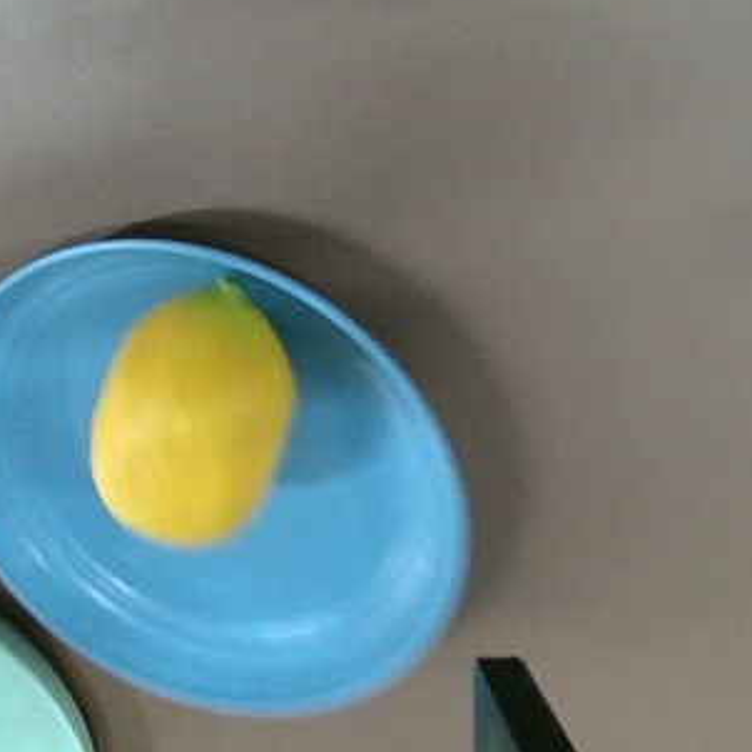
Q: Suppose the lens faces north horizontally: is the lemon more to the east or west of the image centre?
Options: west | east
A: west
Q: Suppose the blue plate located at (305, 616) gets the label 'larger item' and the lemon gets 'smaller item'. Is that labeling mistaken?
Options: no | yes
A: no
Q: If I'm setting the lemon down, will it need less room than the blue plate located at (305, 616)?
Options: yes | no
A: yes
